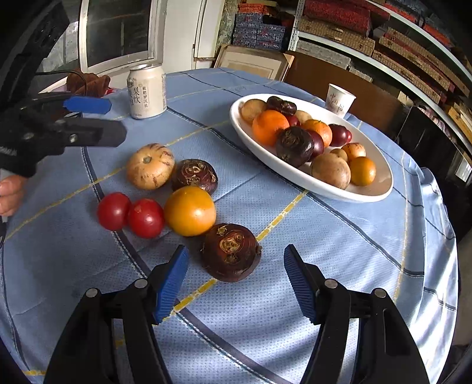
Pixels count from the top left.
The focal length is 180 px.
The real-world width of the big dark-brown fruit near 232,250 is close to 4.0 cm.
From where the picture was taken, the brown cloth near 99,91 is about 46.3 cm away.
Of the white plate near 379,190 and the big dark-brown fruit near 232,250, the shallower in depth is the big dark-brown fruit.
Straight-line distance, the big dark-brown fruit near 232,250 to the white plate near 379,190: 19.1 cm.
